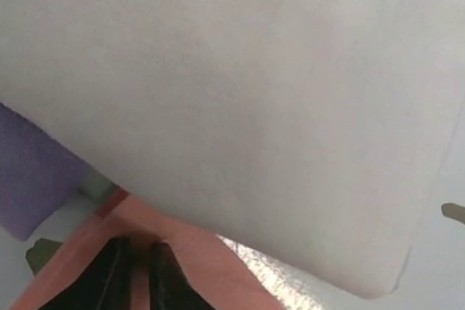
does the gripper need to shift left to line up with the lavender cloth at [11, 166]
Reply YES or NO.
YES

